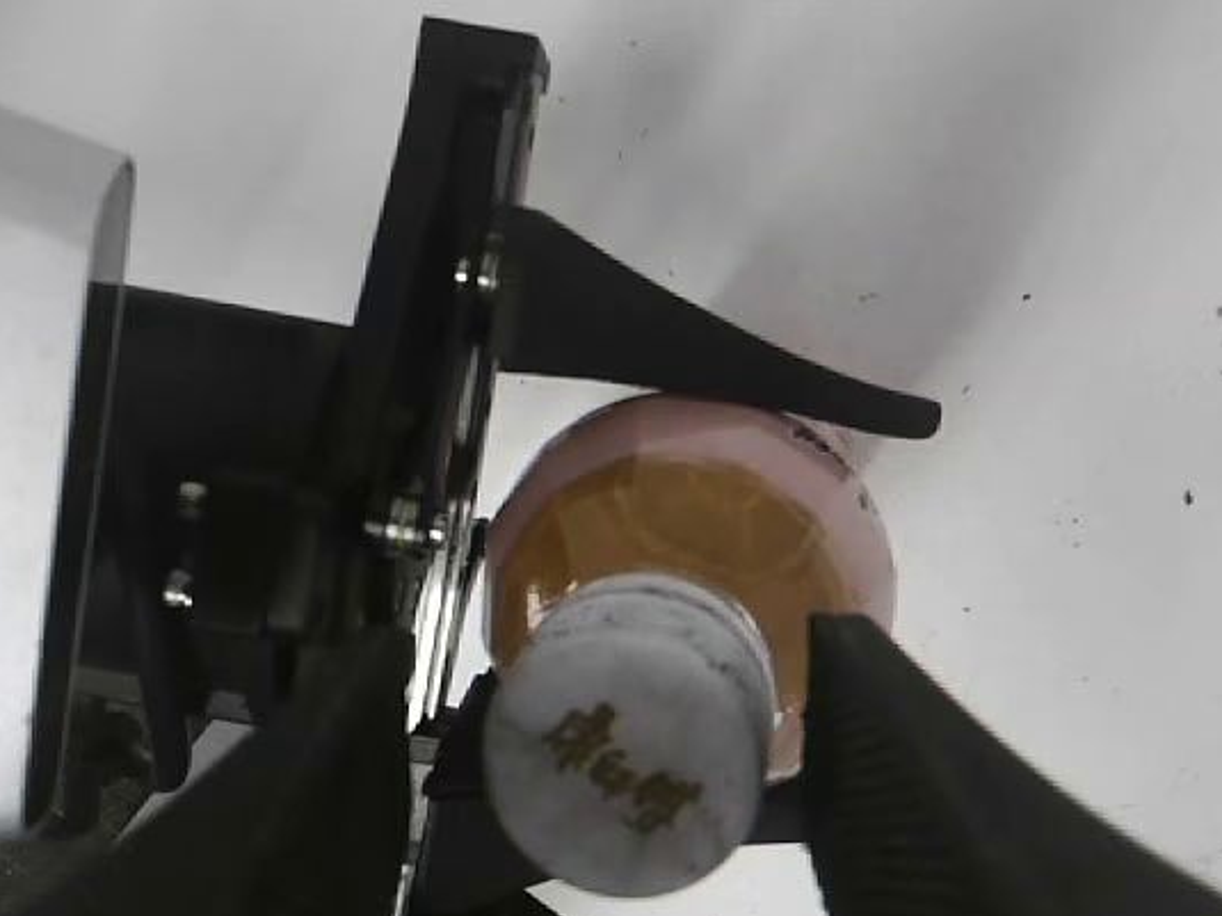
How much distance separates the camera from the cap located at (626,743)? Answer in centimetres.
10.6 cm.
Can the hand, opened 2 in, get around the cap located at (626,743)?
Yes.
